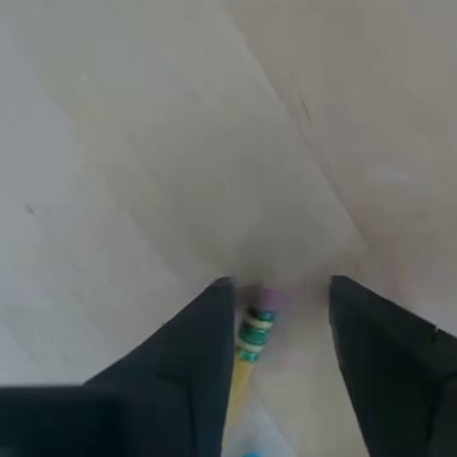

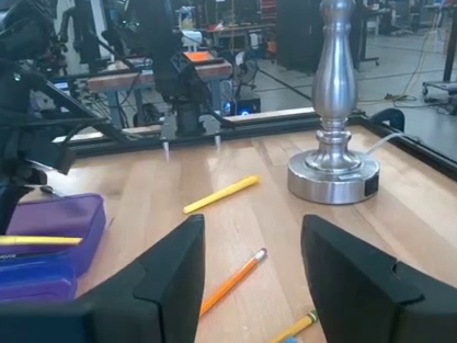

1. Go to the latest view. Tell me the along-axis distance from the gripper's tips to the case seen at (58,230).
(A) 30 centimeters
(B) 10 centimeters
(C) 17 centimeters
(A)
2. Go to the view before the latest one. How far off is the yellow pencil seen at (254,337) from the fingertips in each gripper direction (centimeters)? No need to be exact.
Left 1 centimeter, down 0 centimeters, back 1 centimeter.
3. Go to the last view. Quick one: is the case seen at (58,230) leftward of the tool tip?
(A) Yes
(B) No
(A)
